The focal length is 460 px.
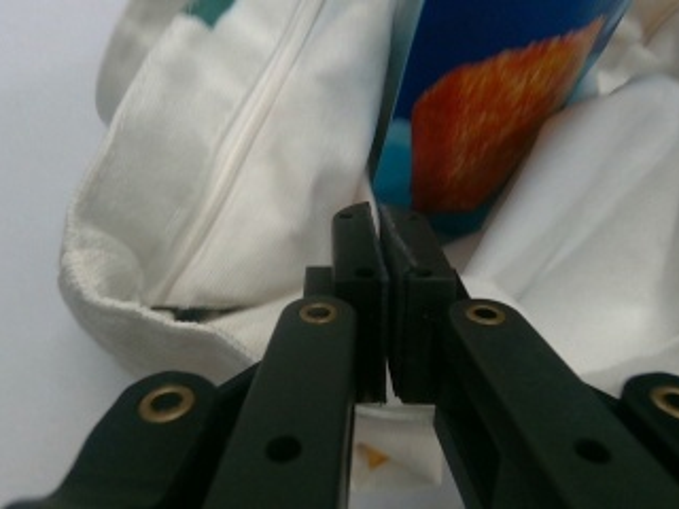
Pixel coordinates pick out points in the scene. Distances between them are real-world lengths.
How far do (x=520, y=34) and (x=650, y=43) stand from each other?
0.615 ft

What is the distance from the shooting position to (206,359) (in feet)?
0.36

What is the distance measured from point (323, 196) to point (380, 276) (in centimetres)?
5.7

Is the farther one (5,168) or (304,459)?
(5,168)

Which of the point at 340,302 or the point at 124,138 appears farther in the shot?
the point at 124,138

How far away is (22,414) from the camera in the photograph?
161 millimetres

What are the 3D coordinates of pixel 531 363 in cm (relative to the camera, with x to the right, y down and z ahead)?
(2.7, 1.5, 6.4)

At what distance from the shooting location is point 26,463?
15.4 cm

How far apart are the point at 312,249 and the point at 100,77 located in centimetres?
11.1

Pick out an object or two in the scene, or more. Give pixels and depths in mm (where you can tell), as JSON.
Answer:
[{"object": "white fabric", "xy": [234, 181]}, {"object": "pouch", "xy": [486, 104], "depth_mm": 138}]

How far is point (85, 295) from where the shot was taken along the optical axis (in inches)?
3.88

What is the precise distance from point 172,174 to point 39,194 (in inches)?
4.90

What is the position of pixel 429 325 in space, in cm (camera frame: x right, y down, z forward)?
(1.7, 1.3, 8.4)

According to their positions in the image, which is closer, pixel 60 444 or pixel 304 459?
pixel 304 459

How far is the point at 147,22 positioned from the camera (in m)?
0.17

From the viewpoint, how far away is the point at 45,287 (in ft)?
0.60

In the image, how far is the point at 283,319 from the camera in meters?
0.08

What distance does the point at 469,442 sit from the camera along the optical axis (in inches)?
2.83
